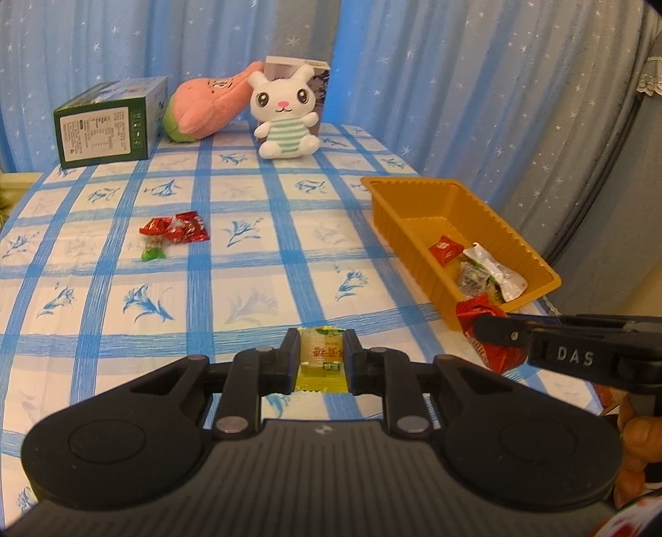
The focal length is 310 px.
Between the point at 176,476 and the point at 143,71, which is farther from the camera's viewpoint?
the point at 143,71

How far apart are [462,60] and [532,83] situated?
321 millimetres

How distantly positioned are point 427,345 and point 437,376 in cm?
25.5

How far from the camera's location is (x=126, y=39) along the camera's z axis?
57.6 cm

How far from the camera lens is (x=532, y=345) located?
12.9 cm

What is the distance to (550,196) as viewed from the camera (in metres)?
1.01

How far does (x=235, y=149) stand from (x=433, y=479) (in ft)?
2.13

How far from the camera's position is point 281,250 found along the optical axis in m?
0.40

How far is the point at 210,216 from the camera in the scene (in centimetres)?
41.8

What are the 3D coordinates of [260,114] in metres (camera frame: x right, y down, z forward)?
(-0.120, -0.284, 0.541)

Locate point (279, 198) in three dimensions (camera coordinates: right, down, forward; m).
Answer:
(-0.069, -0.100, 0.480)

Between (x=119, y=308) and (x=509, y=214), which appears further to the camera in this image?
(x=509, y=214)

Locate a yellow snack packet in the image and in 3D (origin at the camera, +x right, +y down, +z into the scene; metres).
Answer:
(320, 357), at (-0.001, 0.042, 0.130)

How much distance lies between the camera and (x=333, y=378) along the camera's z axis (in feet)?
0.42

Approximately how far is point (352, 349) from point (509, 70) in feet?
3.56

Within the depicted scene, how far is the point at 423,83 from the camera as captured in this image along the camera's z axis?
2.536 ft

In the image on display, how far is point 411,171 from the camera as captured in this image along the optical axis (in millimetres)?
667

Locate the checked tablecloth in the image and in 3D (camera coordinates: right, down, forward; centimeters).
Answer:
(248, 289), at (-8.4, 3.1, 34.0)

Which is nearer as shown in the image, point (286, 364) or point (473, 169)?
point (286, 364)
